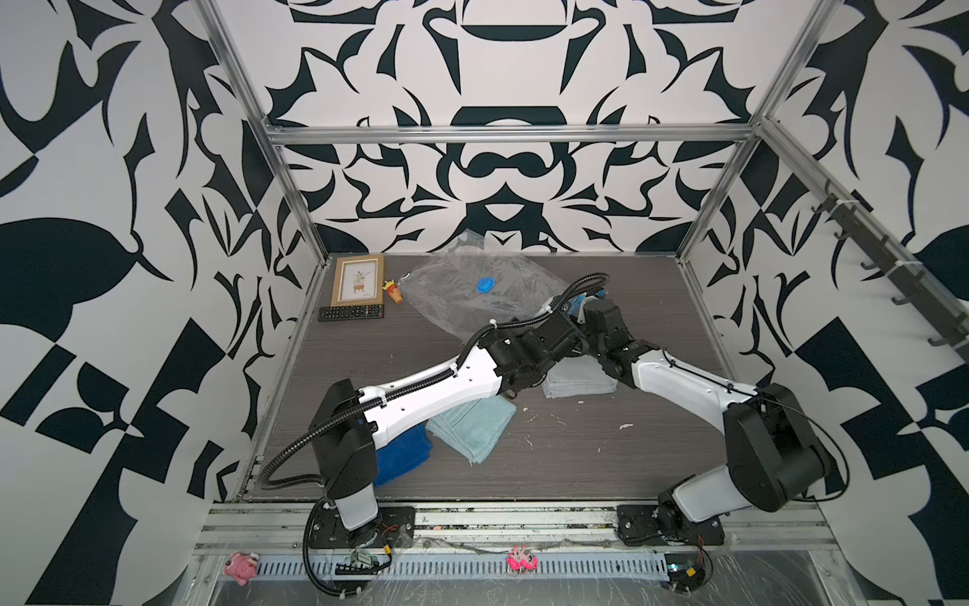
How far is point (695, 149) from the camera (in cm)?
100.1
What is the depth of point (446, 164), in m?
1.03
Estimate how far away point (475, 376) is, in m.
0.50
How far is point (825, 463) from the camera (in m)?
0.46
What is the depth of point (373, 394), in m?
0.45
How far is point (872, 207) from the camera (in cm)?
66.9
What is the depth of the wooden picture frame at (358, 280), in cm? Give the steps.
True span ≈ 15.3 cm
Endpoints: (333, 280), (384, 280)
Span in pixels = 384 - 333 = 51 px
Focal length ≈ 380 px
Depth = focal length · true span / span in pixels = 380 · 15.3 / 51 = 114.0 cm
